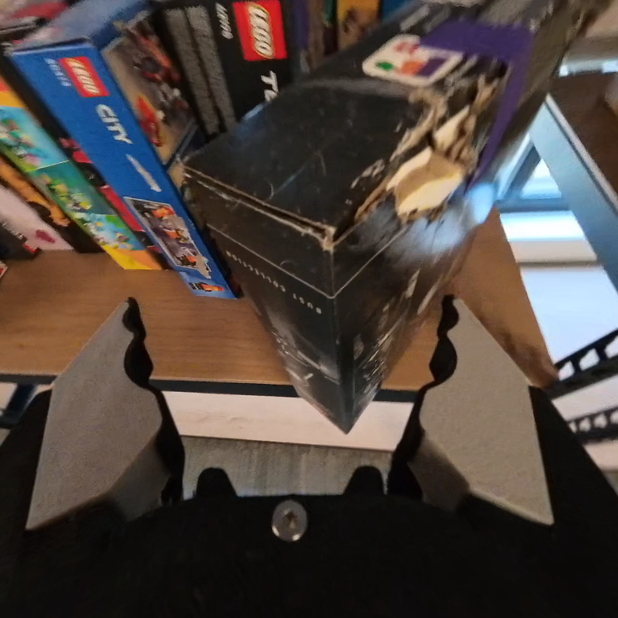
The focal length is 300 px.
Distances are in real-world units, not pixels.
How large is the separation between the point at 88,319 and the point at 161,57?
32.4 centimetres

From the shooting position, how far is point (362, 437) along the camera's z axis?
81.5cm

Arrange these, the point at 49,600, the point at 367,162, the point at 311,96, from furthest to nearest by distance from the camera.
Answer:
the point at 311,96
the point at 367,162
the point at 49,600

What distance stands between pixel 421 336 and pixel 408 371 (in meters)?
0.045

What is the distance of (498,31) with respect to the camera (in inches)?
4.64

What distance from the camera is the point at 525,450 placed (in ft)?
0.220

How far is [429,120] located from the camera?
0.097 metres

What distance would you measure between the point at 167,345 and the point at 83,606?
34.9 cm

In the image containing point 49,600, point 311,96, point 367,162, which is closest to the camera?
point 49,600

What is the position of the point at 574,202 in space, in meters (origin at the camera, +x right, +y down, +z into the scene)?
(0.406, -0.164, 0.484)

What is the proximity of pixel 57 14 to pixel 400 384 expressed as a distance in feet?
1.309

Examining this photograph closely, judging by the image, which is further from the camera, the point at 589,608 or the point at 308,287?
the point at 308,287

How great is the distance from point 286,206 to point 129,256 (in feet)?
1.292

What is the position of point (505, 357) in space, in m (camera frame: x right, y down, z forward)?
(0.058, 0.014, 0.093)

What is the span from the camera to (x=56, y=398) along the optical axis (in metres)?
0.073

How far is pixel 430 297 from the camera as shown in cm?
25.1

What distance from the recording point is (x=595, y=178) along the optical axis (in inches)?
17.60

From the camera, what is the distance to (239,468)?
2.883 feet

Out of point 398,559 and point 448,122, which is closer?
point 398,559

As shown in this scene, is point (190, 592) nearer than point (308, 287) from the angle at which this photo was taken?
Yes

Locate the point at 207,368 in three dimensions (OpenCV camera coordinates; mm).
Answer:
(-119, 68, 340)

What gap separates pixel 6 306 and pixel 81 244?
13.4cm

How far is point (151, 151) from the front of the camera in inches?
8.28
